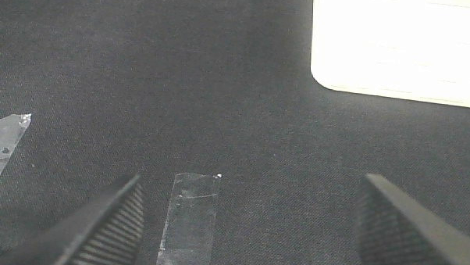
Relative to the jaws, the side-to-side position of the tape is 5.2 cm left.
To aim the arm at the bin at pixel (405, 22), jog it 14.7 cm right and 1.2 cm up.
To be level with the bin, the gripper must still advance 25.7 cm.
